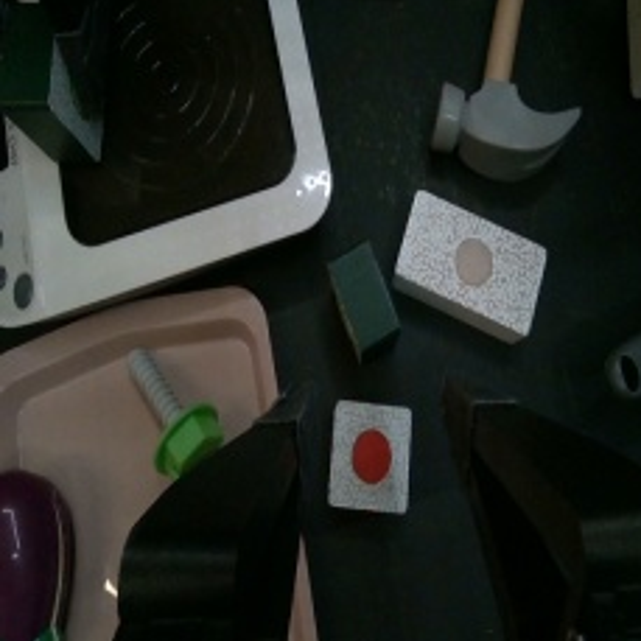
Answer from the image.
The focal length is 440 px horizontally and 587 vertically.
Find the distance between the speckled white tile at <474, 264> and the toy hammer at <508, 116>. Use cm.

Around 5.9 cm.

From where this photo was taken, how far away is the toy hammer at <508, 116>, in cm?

Somewhere near 21.1 cm.

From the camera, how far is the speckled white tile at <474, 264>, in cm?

The camera is 20.4 cm from the speckled white tile at <474, 264>.

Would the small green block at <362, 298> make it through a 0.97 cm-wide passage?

nope

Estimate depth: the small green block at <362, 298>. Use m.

The small green block at <362, 298> sits about 0.191 m away.

